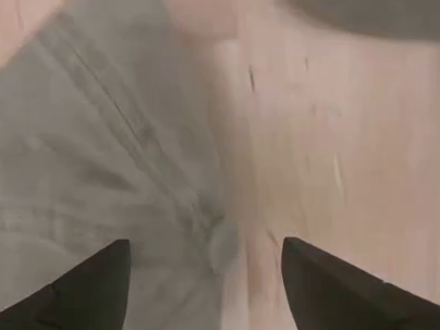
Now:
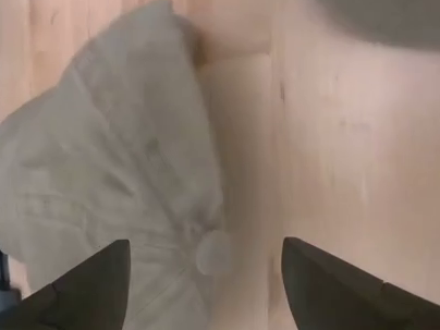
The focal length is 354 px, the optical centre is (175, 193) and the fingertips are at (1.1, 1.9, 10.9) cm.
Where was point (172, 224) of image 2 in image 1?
[181, 218]
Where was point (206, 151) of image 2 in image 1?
[207, 140]
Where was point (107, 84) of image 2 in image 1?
[89, 62]
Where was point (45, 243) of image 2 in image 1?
out of view
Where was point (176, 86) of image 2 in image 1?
[171, 68]
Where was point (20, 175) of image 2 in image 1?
out of view
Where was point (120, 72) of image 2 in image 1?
[104, 49]
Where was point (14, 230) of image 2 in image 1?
out of view
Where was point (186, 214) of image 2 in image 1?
[193, 206]
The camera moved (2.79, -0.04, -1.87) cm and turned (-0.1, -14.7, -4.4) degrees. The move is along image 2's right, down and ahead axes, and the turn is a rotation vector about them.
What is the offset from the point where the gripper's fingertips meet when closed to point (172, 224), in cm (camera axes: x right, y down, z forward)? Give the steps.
Match in image 1: (181, 218)
Lens distortion: small
Without the rotation = (181, 218) rotated by (0.1, 14.7, 4.4) degrees = (272, 222)
Disparity in x = 272 - 172 = 100 px
Pixels from centre = 272 - 175 = 97 px
Depth = (focal length * move right - pixels from centre * move ahead) / disparity = (354 * 2.79 - 97 * (-1.87)) / 100 = (987.66 - (-181.39)) / 100 = 1169.05 / 100 = 11.7 cm
Right of the camera = (x - centre x) * depth / focal length = (172 - 175) * 11.7 / 354 = -0.1 cm
Down from the camera = (y - centre y) * depth / focal length = (224 - 193) * 11.7 / 354 = 1.0 cm
From the fingertips = (right, down, depth) - fingertips = (-0.1, 1.0, 11.7) - (1.1, 1.9, 10.9) = (-1.2, -0.9, 0.8) cm
Is that point where the fingertips would close? maybe
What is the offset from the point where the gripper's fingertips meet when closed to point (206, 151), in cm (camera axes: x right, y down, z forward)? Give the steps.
Match in image 1: (207, 140)
Lens distortion: small
Without the rotation = (207, 140) rotated by (0.1, 14.7, 4.4) degrees = (307, 143)
Disparity in x = 307 - 206 = 101 px
Pixels from centre = 307 - 175 = 132 px
Depth = (focal length * move right - pixels from centre * move ahead) / disparity = (354 * 2.79 - 132 * (-1.87)) / 101 = (987.66 - (-246.84)) / 101 = 1234.5 / 101 = 12.2 cm
Right of the camera = (x - centre x) * depth / focal length = (206 - 175) * 12.2 / 354 = 1.1 cm
Down from the camera = (y - centre y) * depth / focal length = (151 - 193) * 12.2 / 354 = -1.4 cm
From the fingertips = (right, down, depth) - fingertips = (1.1, -1.4, 12.2) - (1.1, 1.9, 10.9) = (0.0, -3.3, 1.3) cm
Is that point where the fingertips would close? no
